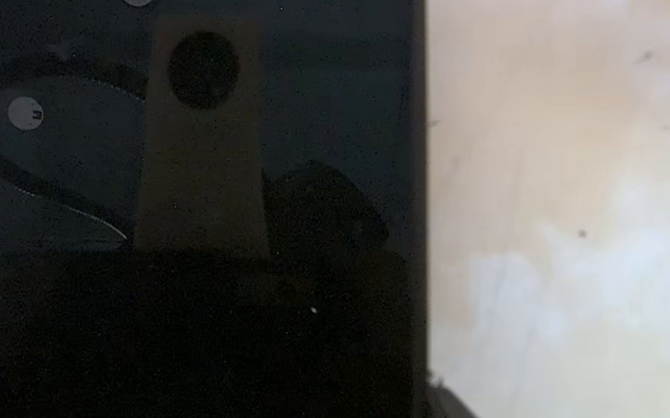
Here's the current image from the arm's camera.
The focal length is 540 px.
measured depth of the spot at pixel [278, 409]: 97 millimeters
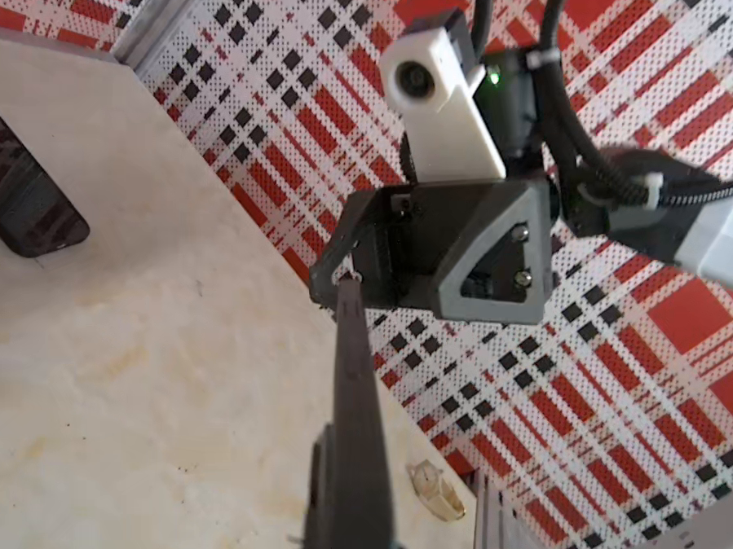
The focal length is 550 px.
measured depth of the spot at pixel [49, 214]: 415 millimeters
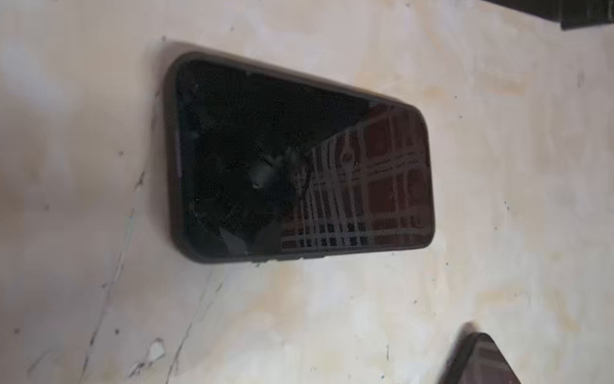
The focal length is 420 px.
measured depth of the spot at pixel [611, 79]: 474 millimeters
